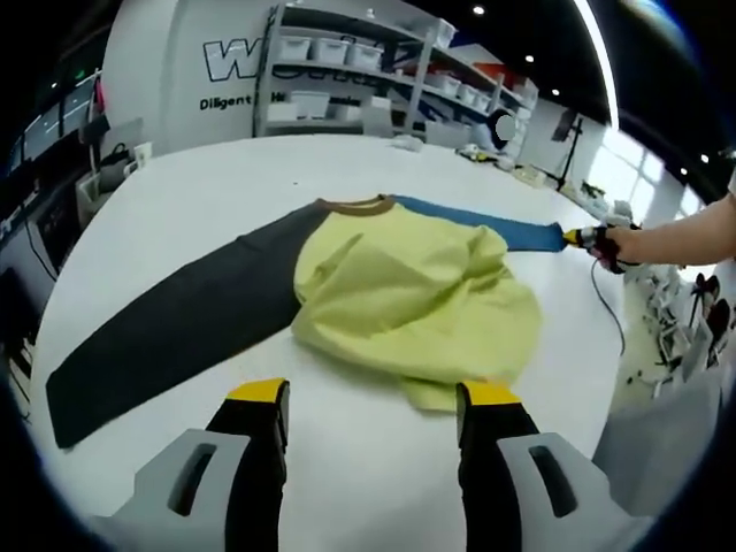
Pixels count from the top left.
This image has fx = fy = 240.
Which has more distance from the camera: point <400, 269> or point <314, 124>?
Point <314, 124> is more distant.

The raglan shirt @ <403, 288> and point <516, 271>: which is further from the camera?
Point <516, 271> is further away.

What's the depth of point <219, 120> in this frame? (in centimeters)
I'd say 168 cm.

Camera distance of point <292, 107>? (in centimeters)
About 160 cm.

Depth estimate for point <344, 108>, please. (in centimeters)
199 cm or so.

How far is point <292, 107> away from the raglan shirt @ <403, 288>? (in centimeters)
That's roughly 210 cm.

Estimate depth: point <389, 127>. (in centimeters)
Looks like 205 cm.

